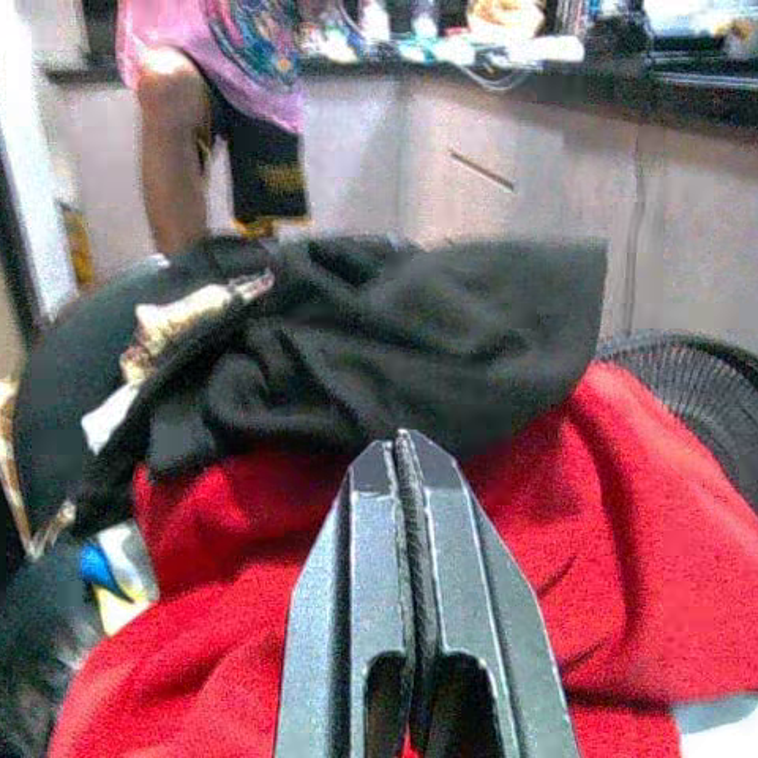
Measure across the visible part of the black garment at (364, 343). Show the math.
Real span ≈ 15.8 cm
Edge pixels: (143, 388), (600, 297)
Apparent span = sqrt((600 - 143)^2 + (388 - 297)^2) = 466 px
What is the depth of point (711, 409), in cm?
62.4
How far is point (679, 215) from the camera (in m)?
0.79
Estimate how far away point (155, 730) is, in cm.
18.6
